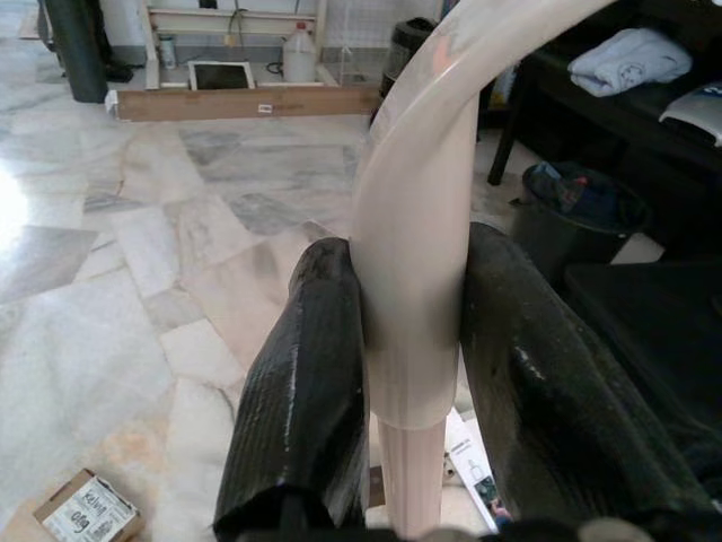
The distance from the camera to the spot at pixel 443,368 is 3.7 in.
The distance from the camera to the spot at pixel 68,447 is 30.3 in.
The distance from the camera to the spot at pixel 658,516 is 2.9 in.
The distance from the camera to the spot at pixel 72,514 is 25.9 in.
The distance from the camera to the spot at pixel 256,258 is 46.1 in.
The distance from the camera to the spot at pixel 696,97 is 38.9 in.
